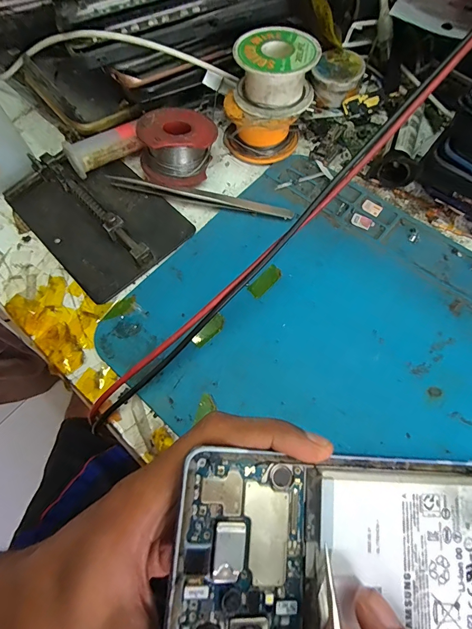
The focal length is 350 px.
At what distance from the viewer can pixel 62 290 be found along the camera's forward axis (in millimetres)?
216

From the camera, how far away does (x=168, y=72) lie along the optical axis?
0.242 m

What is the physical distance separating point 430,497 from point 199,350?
4.97 inches

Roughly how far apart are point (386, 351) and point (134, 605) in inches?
6.40

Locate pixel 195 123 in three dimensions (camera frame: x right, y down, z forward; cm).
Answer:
(-2.7, -12.9, 23.5)

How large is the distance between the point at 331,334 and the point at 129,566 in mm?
143

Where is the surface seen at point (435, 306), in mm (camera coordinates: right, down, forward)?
(117, -4, 205)

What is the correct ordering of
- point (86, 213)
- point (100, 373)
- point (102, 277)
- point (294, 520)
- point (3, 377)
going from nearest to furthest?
point (294, 520) < point (100, 373) < point (102, 277) < point (86, 213) < point (3, 377)

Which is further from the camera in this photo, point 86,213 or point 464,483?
point 86,213

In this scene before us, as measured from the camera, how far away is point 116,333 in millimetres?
203

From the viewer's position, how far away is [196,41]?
248mm

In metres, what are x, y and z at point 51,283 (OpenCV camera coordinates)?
(-0.115, -0.020, 0.218)

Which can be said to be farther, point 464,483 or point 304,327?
point 304,327

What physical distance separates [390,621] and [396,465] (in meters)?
0.050

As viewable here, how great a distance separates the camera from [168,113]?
0.240 metres

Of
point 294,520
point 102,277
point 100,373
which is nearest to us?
point 294,520

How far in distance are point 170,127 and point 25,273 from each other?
0.436ft

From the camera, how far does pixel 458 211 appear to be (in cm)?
23.2

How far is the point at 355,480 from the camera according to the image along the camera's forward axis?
13.5 centimetres

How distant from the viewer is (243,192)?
0.244m

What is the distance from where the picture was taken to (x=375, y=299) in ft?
0.682

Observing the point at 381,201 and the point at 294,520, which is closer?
the point at 294,520
